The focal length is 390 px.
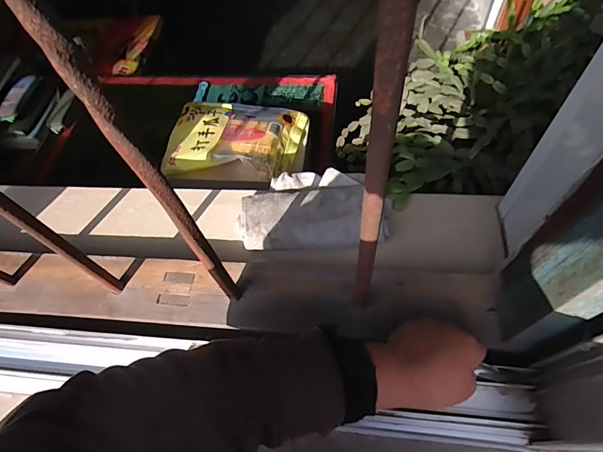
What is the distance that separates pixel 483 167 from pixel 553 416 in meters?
0.371

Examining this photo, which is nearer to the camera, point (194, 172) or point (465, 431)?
point (465, 431)

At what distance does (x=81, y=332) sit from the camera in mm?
483

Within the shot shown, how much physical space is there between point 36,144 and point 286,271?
1.005 metres

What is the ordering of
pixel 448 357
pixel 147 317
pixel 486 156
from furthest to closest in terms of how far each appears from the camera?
pixel 486 156
pixel 147 317
pixel 448 357

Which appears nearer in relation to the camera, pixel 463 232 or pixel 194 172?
pixel 463 232

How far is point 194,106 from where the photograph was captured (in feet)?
3.009

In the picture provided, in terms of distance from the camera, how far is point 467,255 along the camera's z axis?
50.6cm

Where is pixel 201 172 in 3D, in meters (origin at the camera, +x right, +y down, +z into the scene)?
(-0.213, -0.116, 0.838)

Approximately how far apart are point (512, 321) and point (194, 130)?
2.328 feet

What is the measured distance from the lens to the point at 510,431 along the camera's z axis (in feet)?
1.329

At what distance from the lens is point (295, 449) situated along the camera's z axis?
432mm

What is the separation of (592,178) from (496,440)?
11.16 inches

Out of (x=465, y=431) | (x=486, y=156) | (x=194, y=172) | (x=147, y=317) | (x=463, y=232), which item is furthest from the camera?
(x=194, y=172)

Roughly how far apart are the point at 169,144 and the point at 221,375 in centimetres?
69.4

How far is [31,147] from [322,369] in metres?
1.174

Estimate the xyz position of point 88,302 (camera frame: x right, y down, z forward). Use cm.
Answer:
(-26.6, 9.5, 49.2)

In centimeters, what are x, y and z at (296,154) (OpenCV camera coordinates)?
(-1.1, -15.5, 84.3)

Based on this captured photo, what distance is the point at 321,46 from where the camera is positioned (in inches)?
78.50

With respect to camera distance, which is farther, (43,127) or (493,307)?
(43,127)

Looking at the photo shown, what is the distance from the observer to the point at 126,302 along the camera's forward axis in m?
0.490

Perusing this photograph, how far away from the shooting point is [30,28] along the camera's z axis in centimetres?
16.2

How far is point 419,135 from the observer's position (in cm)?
67.1
